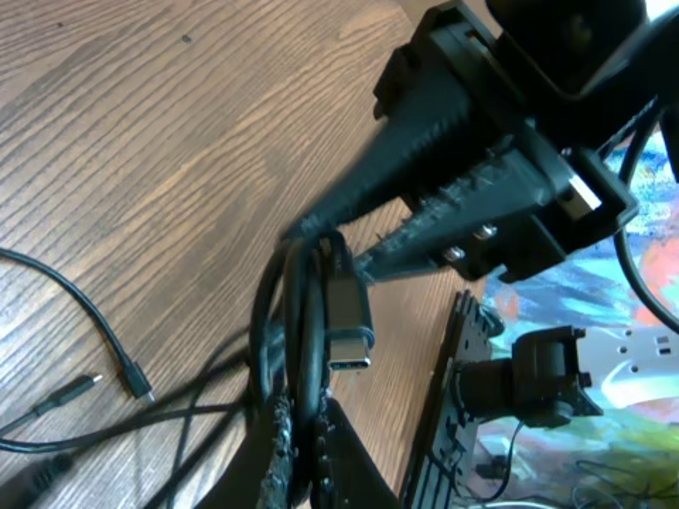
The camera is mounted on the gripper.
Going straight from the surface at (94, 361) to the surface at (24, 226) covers 4 inches.
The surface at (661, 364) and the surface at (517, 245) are 12 inches apart.
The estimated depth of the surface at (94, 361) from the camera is 11 inches.
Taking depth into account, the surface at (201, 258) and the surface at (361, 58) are 17 inches apart.
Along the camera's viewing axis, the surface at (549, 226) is 7 inches out.
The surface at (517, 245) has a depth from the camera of 7 inches.
